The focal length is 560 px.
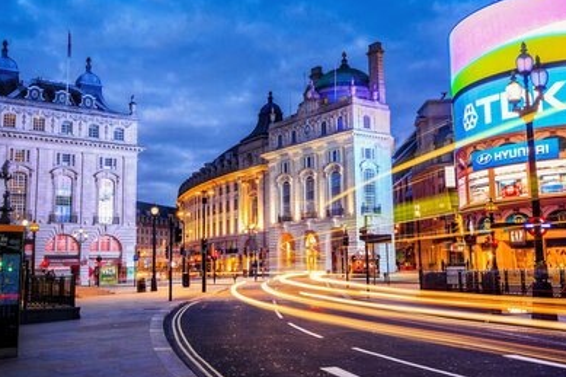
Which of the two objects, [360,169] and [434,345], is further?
[360,169]

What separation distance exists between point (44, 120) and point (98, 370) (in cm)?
7002

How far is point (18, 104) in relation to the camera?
71.7 metres

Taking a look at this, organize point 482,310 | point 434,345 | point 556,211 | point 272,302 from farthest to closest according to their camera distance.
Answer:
point 556,211 > point 272,302 > point 482,310 > point 434,345

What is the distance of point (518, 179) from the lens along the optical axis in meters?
46.1

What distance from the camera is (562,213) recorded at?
144ft

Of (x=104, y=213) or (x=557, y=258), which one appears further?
(x=104, y=213)

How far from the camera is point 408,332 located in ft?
46.8

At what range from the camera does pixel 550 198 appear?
44104mm

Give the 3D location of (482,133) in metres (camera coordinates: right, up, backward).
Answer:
(17.99, 4.98, -49.22)

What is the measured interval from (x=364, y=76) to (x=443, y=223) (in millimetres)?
23910

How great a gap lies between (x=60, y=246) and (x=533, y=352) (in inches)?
2720

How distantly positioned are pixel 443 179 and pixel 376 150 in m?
9.15

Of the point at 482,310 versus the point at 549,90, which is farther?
the point at 549,90

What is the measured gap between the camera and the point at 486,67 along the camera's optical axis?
49.6 meters

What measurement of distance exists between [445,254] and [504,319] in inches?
2147

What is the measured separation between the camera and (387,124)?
7199 centimetres

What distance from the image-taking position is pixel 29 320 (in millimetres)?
18164

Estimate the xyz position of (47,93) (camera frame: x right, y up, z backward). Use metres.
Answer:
(-31.42, 12.66, -76.18)

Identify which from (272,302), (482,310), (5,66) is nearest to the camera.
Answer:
(482,310)

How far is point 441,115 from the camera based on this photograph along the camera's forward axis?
75357mm

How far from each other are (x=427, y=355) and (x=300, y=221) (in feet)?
209

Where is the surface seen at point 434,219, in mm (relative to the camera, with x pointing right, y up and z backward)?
(19676, -3962, -71249)
